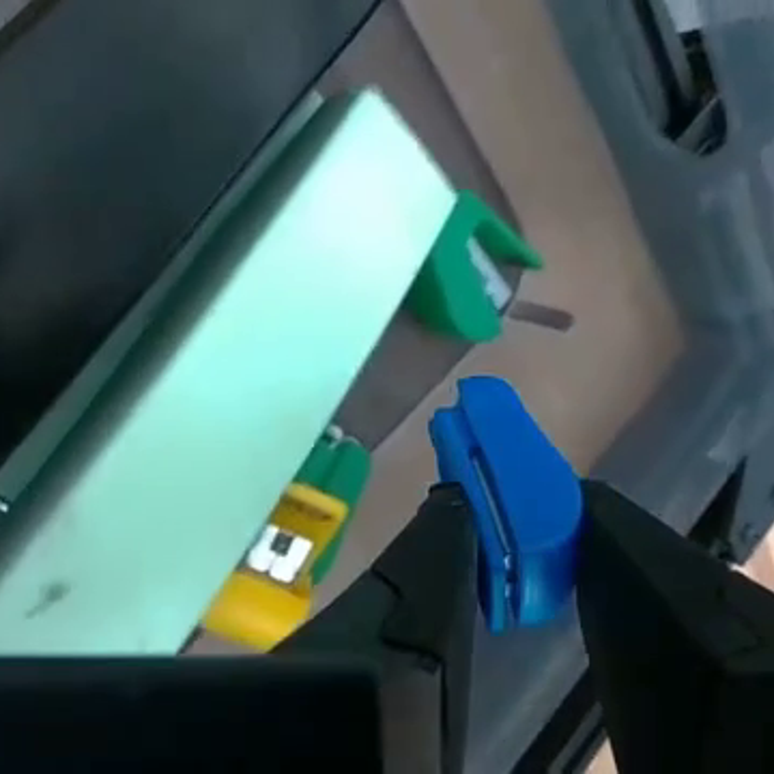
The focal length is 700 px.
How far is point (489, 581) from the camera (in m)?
0.09
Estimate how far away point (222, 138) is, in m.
0.10
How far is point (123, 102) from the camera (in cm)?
8.6
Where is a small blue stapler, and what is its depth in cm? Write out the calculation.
Pixel: (510, 471)
Endpoints: (470, 511), (577, 477)
Apparent size = √((577 − 470)² + (511 − 477)²) = 112 px
True size ≈ 1.6 cm
Distance = focal length × true size ÷ apparent size = 700 × 1.6 ÷ 112 = 10.0 cm
